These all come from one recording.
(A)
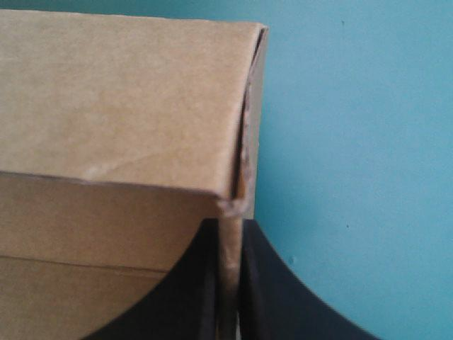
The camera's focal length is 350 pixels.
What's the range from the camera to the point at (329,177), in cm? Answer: 23.5 centimeters
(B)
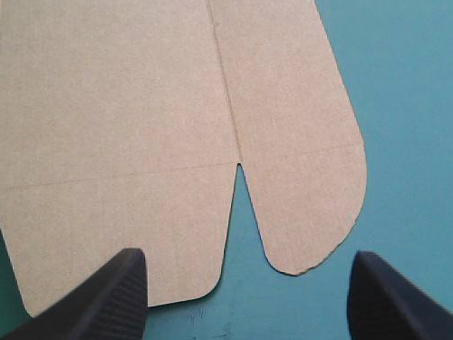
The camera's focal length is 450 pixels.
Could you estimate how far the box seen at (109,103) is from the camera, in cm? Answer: 36.6 centimeters
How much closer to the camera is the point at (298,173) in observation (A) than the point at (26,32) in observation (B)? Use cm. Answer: 16.3 centimeters
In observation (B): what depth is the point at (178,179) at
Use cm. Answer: 33.5 centimeters
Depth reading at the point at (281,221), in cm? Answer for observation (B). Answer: 32.2 centimeters
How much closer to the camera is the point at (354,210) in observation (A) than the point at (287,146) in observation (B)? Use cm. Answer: 11.6 centimeters
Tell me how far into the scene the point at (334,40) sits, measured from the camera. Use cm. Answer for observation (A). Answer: 23.7 centimeters
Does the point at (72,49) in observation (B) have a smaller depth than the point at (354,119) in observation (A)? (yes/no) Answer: no
